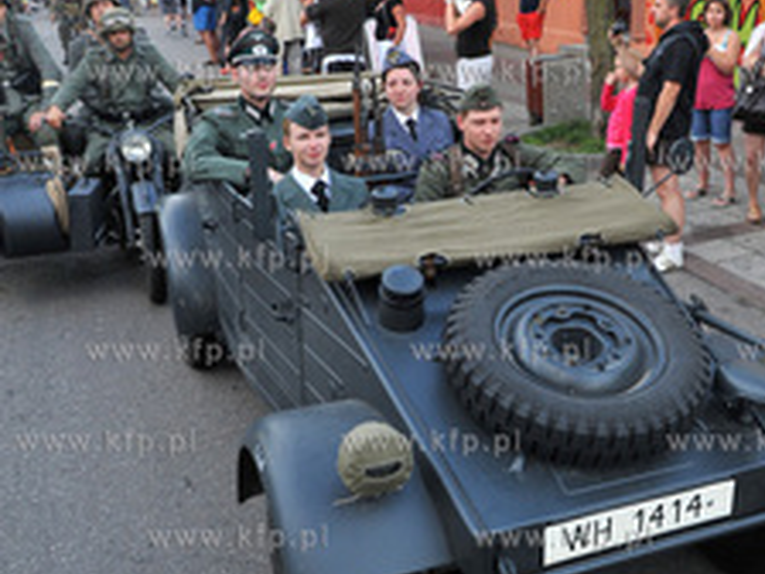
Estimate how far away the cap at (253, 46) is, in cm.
405.0
